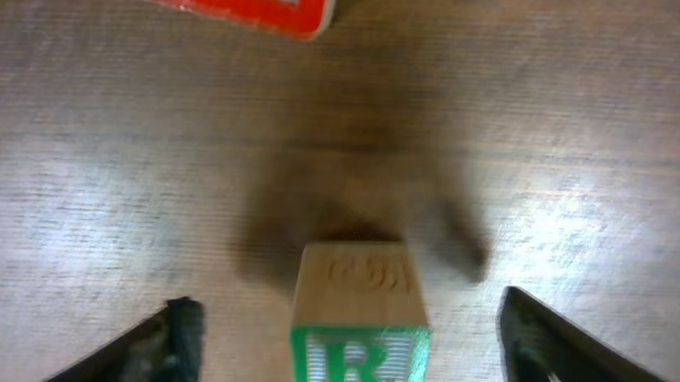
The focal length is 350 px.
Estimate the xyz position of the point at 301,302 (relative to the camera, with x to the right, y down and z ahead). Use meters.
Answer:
(-0.009, 0.025, 0.079)

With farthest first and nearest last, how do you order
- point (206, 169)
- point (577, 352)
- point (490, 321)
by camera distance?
point (490, 321) > point (206, 169) > point (577, 352)

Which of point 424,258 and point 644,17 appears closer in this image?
point 644,17

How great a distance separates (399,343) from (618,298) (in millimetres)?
79

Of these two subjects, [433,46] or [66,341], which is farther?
[66,341]

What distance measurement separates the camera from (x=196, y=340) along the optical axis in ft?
0.288

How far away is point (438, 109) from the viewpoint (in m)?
0.082

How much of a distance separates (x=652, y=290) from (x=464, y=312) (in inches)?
2.19

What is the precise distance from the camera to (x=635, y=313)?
4.25 inches

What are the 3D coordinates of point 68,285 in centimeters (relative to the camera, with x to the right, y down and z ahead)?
(-8.7, 3.0, 11.0)

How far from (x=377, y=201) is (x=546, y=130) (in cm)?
4.4

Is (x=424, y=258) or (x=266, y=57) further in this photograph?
(x=424, y=258)

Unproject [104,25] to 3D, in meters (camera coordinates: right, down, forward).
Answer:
(-0.052, -0.037, 0.076)

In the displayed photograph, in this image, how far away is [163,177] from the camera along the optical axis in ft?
0.303

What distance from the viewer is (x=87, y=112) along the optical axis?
0.085m

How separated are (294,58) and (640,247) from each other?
0.351ft

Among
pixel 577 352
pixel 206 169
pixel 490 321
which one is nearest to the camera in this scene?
pixel 577 352

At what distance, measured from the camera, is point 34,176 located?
0.094 m

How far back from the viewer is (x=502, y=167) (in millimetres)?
88

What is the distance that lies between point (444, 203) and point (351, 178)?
0.026 metres

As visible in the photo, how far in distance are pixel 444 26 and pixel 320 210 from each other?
53 mm

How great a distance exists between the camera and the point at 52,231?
0.101m

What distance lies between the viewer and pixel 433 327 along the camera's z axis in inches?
4.45
